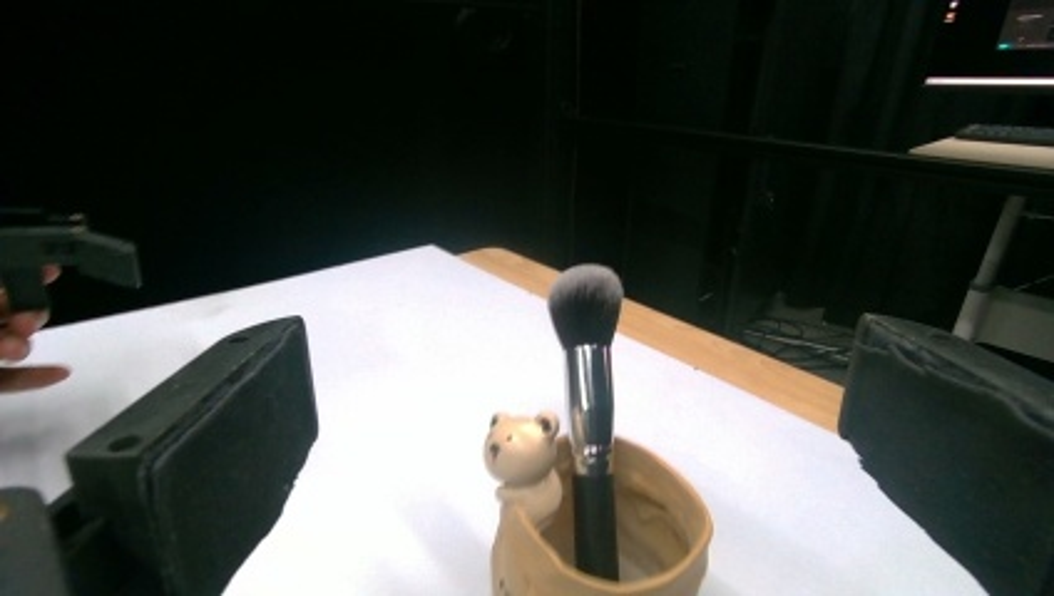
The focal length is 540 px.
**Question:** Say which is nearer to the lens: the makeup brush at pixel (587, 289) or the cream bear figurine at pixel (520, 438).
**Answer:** That's the cream bear figurine.

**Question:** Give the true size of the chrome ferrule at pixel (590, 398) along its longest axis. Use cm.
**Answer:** Estimated 5.0 cm.

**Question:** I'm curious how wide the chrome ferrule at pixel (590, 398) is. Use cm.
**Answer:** Maybe 1.7 cm.

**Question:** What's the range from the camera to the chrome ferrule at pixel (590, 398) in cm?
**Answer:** Depth: 21.4 cm.

